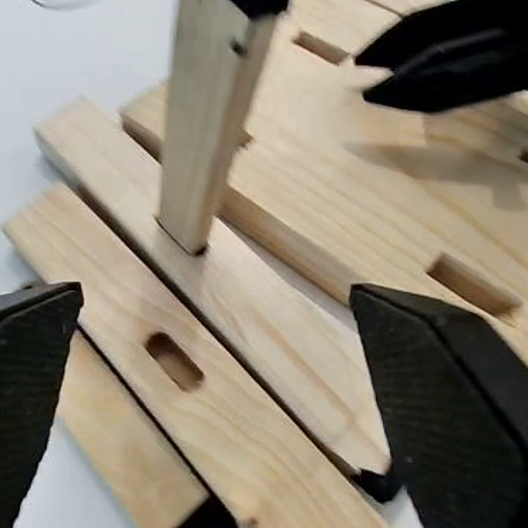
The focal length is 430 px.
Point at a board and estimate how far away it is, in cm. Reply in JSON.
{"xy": [305, 515], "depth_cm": 13.8}
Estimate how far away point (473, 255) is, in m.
0.177
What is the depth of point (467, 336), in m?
0.064
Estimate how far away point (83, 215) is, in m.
0.198
